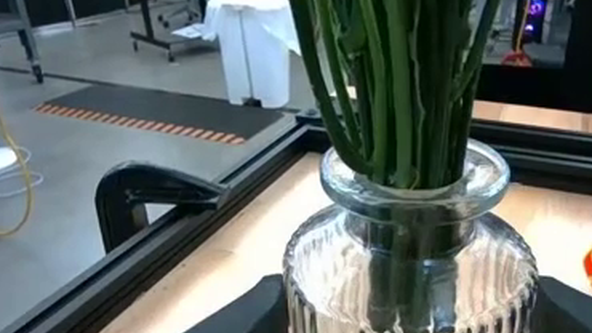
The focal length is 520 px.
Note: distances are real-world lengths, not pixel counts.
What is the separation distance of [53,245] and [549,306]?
2.047 m

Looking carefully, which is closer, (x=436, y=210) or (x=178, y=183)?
(x=436, y=210)

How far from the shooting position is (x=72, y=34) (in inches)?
198.52

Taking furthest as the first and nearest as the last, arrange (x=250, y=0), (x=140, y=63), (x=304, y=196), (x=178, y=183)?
(x=140, y=63) → (x=250, y=0) → (x=304, y=196) → (x=178, y=183)

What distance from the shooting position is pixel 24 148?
2730mm

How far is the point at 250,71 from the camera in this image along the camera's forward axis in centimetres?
307.6

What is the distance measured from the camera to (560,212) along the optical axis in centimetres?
32.2

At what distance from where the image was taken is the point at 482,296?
0.292 ft

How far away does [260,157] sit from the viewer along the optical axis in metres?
0.392

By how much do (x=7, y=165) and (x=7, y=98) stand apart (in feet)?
3.748

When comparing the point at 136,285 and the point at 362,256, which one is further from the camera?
the point at 136,285

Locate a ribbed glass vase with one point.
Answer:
(399,332)

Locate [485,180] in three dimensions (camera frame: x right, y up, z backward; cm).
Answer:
(3.3, -0.2, -8.7)

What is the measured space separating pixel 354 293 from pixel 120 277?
8.00 inches

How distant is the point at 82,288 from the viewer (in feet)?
0.848

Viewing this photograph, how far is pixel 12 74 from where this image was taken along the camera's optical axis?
12.886ft

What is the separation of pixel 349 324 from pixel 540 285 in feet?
0.124

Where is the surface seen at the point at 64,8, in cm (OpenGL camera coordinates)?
(-197.7, 135.4, -488.5)
